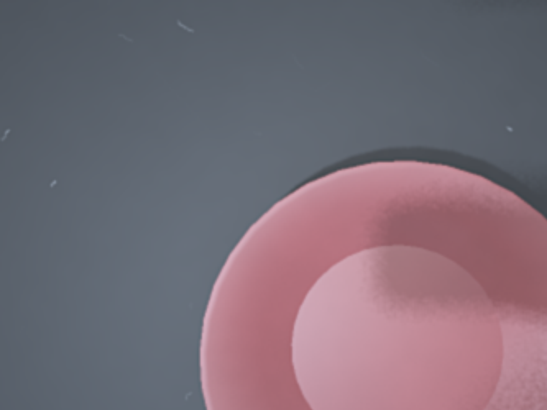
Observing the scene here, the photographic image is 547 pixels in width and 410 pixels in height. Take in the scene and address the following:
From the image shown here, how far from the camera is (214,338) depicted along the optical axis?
0.199m

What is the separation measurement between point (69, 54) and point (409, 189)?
0.530 feet

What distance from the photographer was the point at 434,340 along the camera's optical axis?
19.9cm

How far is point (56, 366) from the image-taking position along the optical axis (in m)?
0.233

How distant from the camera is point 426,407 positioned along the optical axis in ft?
0.660

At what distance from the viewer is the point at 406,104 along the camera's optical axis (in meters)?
0.200

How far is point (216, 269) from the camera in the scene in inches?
8.59

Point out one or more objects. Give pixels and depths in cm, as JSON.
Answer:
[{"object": "plate", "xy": [408, 341], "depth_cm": 20.1}]

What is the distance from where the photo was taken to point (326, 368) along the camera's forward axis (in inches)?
8.18

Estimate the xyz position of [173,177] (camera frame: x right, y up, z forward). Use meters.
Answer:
(-0.043, 0.012, 0.219)

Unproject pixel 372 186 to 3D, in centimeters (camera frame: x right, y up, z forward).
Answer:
(4.0, 0.8, 18.7)

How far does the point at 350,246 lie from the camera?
201 mm
